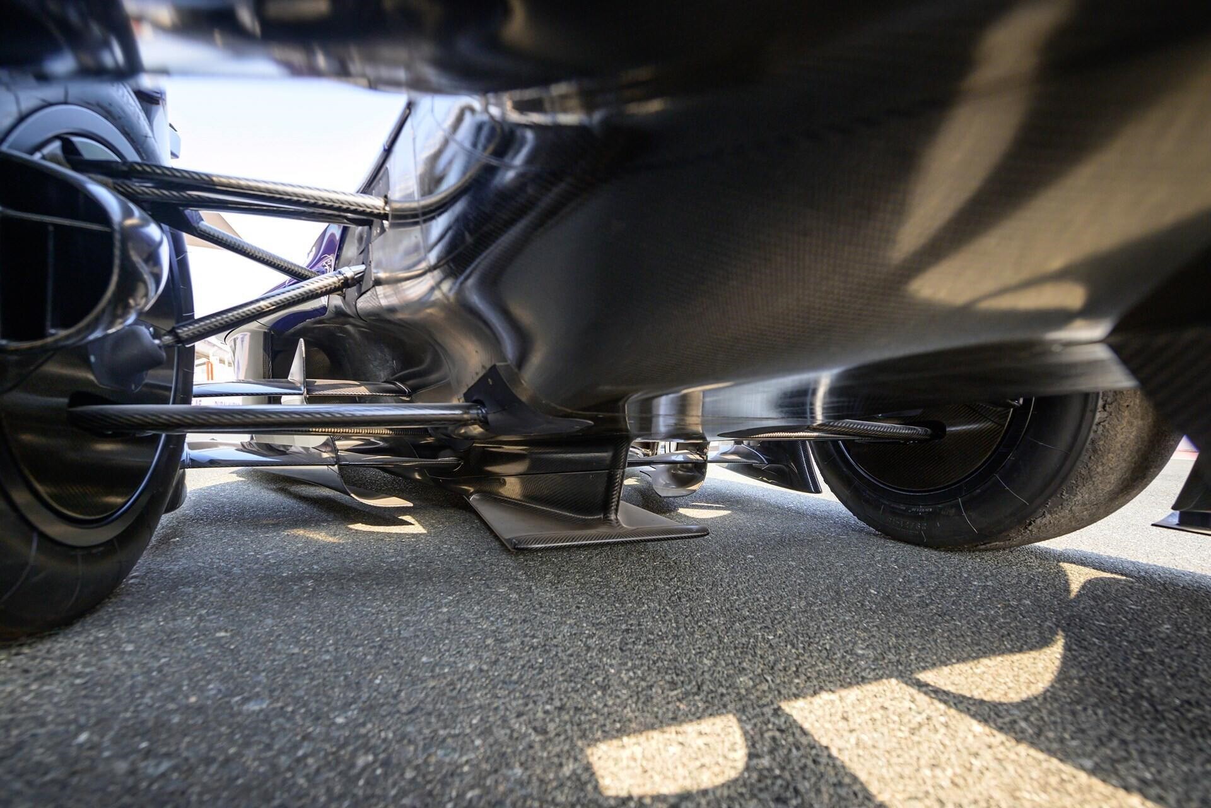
Estimate the track rod seen at (275, 418)'s real width, not how big it looks in the image.
[1] 27 mm
[2] 14 mm
[1] 27 mm
Measure the straight-line distance from the wheel rim seen at (946, 453) to the track rod seen at (275, 418).
[1] 564 mm
[2] 304 mm
[3] 1046 mm
[4] 164 mm
[3] 1046 mm
What's the distance to the track rod seen at (275, 418) from the camera position?
[1] 3112 mm
[2] 784 mm
[3] 6199 mm
[4] 1562 mm
[2] 784 mm
